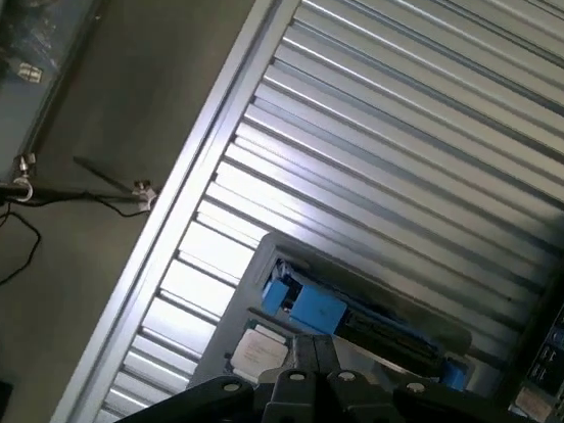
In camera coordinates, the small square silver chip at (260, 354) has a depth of 0.346 meters.
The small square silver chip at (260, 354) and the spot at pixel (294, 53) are 0.273 meters apart.
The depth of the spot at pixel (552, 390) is 0.316 meters.
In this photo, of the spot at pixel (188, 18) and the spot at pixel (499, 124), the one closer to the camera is the spot at pixel (499, 124).
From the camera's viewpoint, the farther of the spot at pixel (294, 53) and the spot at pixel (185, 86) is the spot at pixel (185, 86).
